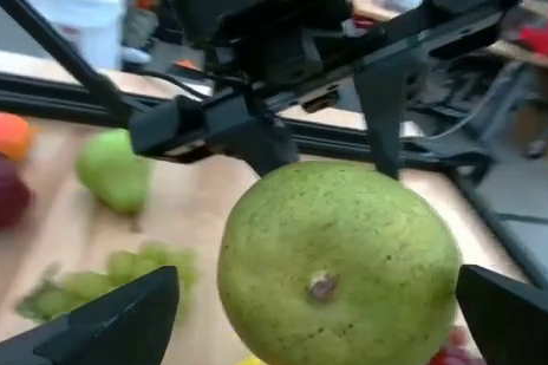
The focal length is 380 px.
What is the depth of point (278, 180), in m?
0.127
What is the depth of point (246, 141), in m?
0.176
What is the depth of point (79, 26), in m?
1.847
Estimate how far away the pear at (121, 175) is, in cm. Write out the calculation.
True span ≈ 7.8 cm
Edge pixels: (87, 141), (146, 199)
Span in pixels = √((146 − 87)² + (199 − 141)²) = 83 px
Depth = focal length × true span ÷ span in pixels = 380 × 7.8 ÷ 83 = 35.7 cm
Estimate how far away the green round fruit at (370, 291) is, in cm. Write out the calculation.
True span ≈ 7.7 cm
Edge pixels: (228, 220), (448, 330)
Span in pixels = √((448 − 228)² + (330 − 220)²) = 246 px
Depth = focal length × true span ÷ span in pixels = 380 × 7.7 ÷ 246 = 11.9 cm
